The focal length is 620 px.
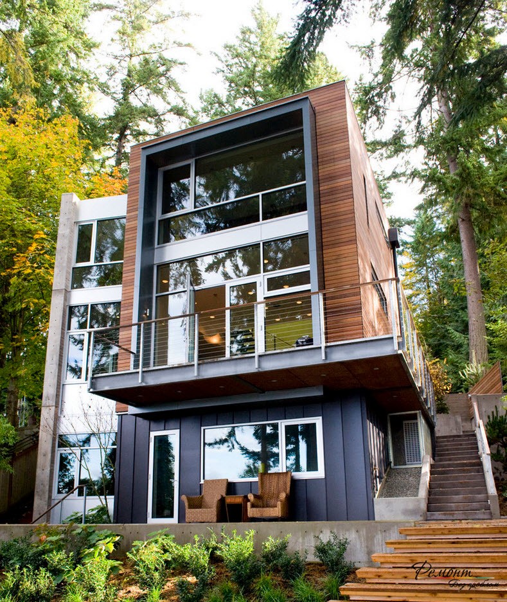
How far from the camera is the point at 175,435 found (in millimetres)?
12992

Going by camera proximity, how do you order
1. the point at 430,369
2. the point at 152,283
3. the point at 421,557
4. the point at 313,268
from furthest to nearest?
the point at 430,369, the point at 152,283, the point at 313,268, the point at 421,557

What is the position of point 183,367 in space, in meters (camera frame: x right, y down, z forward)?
(-1.31, 1.24, 11.59)

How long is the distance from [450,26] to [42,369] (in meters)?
15.5

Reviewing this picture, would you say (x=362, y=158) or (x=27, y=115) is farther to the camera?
(x=27, y=115)

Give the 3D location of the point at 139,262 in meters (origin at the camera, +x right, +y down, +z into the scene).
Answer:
(-2.56, -0.86, 13.86)

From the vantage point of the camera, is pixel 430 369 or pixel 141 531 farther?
pixel 430 369

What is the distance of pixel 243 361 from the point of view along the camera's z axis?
437 inches

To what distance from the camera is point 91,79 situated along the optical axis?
2869cm

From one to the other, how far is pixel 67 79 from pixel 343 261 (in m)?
20.2

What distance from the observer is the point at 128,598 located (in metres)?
8.05

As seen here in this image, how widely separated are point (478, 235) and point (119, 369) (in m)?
15.3

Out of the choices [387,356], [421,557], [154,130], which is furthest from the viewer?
[154,130]

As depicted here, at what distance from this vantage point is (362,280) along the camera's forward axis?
487 inches

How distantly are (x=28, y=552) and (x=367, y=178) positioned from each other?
37.7ft

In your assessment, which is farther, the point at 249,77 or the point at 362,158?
the point at 249,77

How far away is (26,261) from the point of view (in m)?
19.6

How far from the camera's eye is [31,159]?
21328 mm

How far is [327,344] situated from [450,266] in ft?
71.3

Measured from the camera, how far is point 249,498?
11.1 metres

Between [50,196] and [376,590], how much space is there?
1875 cm

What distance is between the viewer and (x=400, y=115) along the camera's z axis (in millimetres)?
20250

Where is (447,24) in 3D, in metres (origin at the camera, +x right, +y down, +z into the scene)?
(3.18, -4.53, 10.16)
